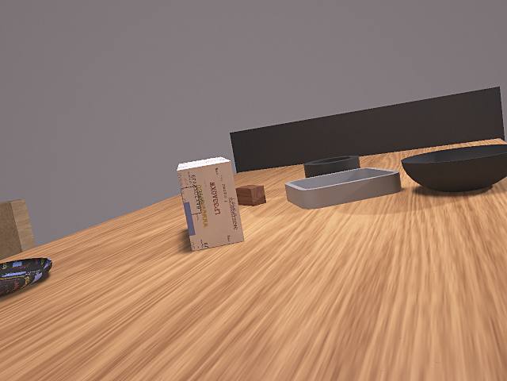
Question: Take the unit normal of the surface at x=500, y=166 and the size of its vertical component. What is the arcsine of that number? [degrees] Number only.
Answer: 25

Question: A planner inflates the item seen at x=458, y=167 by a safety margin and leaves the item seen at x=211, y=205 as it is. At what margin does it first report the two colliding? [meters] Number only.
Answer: 0.252

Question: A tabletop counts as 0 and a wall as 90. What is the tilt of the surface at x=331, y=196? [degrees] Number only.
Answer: 90

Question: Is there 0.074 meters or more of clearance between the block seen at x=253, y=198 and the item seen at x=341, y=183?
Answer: no

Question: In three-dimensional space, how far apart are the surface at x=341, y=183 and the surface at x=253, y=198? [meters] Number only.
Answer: 0.176

